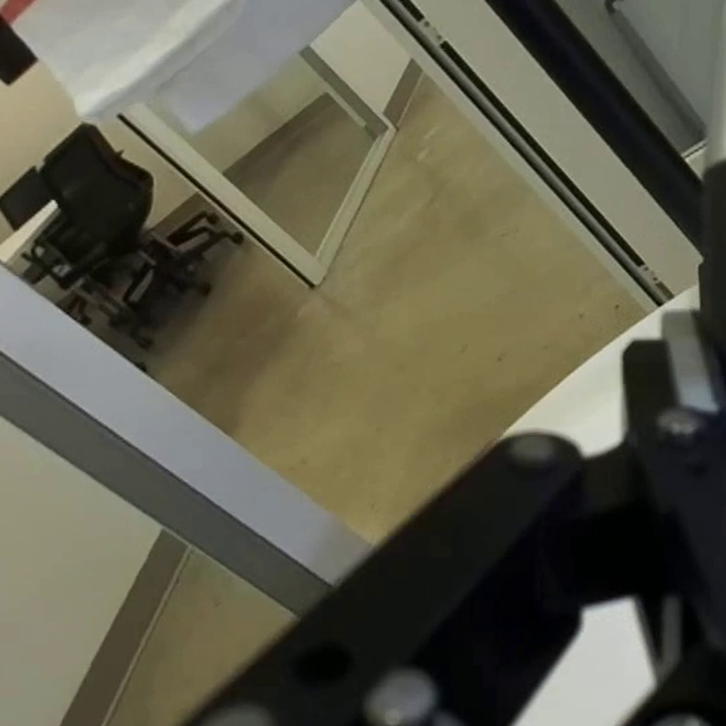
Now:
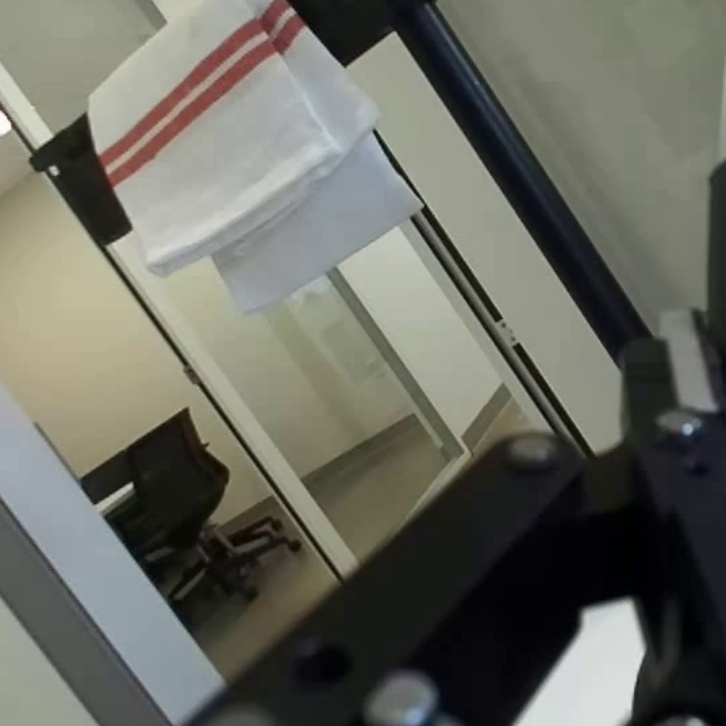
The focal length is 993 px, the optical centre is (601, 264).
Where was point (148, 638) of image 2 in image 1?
[160, 425]
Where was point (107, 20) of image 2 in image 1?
out of view
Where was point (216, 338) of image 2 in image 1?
hidden
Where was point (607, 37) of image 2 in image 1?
out of view
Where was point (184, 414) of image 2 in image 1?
[87, 127]
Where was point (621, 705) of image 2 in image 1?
hidden
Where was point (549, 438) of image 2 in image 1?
on the gripper
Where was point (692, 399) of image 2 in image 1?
on the gripper
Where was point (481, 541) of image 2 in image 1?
on the gripper
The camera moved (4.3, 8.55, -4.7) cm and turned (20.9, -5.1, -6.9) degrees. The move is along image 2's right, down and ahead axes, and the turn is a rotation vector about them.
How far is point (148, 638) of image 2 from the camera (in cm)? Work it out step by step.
Same point in image 1: (160, 425)
Lens distortion: small
Corrected for the turn = (160, 425) rotated by (-20.9, 5.1, 6.9) degrees = (175, 766)
Parallax in y = 766 - 638 = 128 px
Pixels from centre = 766 - 264 = 502 px
Depth = (focal length * move down - pixels from centre * move ahead) / parallax = (993 * 8.55 - 502 * (-4.7)) / 128 = (8490.15 - (-2359.4)) / 128 = 10849.55 / 128 = 84.8 cm
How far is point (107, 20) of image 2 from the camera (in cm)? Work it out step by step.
Same point in image 1: out of view, so can't triangulate
Estimated depth: about 333.8 cm
